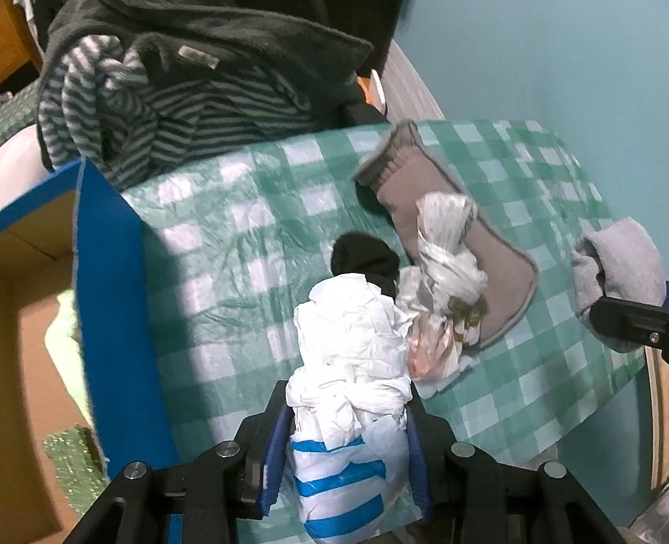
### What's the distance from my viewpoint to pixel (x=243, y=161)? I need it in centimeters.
Looks like 30.5 centimeters.

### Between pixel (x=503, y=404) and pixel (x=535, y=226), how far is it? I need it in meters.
Close to 0.205 meters.

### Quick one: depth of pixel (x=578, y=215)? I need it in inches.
I'd estimate 12.9 inches.

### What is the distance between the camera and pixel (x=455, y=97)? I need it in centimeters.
Around 67.8 centimeters.

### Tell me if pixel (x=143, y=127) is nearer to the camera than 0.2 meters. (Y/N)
N

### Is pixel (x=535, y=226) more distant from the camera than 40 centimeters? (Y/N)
N

